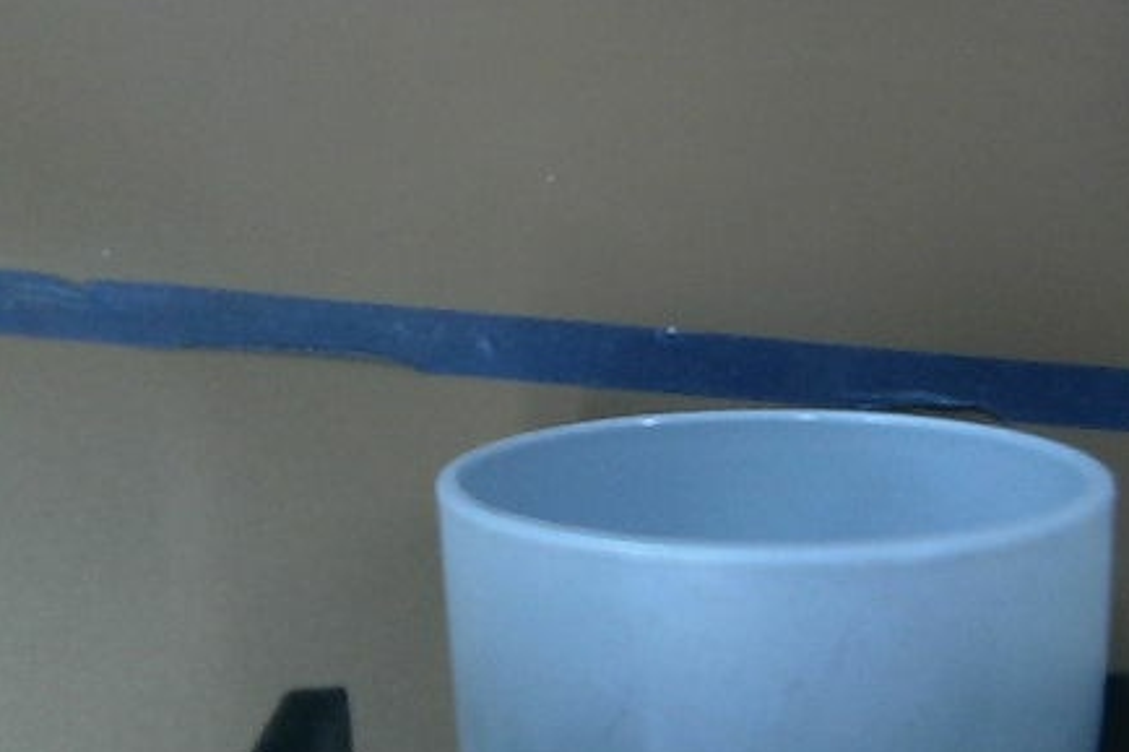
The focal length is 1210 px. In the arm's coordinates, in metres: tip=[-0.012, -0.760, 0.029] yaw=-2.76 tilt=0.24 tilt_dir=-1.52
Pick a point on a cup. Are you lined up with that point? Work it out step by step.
Cup: pixel (781, 651)
Where the gripper would land: (717, 707)
Gap right in the picture ≈ 0.000 m
Gap up in the picture ≈ 0.016 m
Picture right, in the arm's axes = (cos(yaw), sin(yaw)) = (cos(-2.76), sin(-2.76)) = (-0.928, -0.372)
Picture up, in the arm's axes = (-sin(yaw), cos(yaw)) = (0.372, -0.928)
Move = gap right × picture right + gap up × picture up = 0.000 × (-0.928, -0.372) + 0.016 × (0.372, -0.928) = (0.006, -0.015) m
Target = tip + move = (-0.012, -0.760) + (0.006, -0.015) = (-0.006, -0.775) m
Distance to move = √(0.006² + (-0.015)²) = 0.016 m
Lined up (within 0.02 m)? 0.016 < 0.02, so yes
